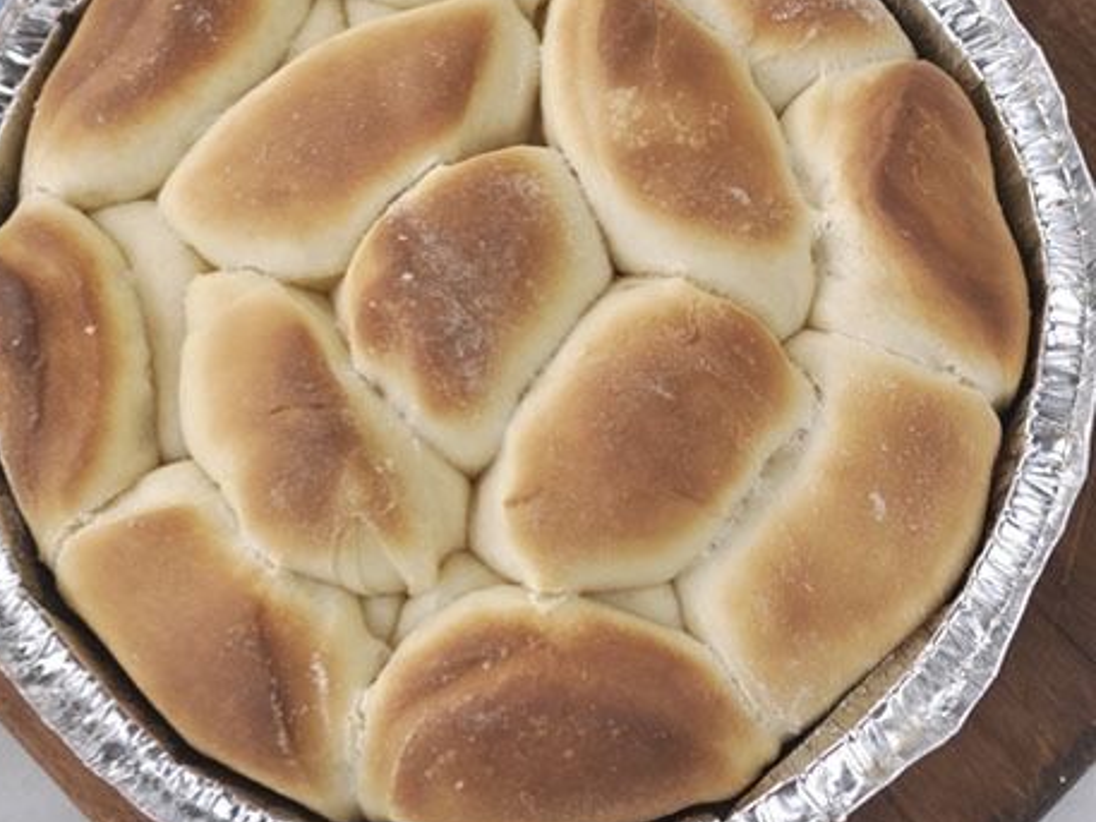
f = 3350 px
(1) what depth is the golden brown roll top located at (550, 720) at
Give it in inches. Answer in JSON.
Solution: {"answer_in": 26.0}
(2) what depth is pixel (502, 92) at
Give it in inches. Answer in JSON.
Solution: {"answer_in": 27.5}
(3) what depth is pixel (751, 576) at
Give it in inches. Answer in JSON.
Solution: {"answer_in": 26.3}
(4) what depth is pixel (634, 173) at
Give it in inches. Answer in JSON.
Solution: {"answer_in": 26.8}
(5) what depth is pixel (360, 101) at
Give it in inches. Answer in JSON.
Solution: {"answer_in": 27.2}
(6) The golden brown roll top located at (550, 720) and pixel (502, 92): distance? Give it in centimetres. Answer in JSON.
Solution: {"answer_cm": 13.1}
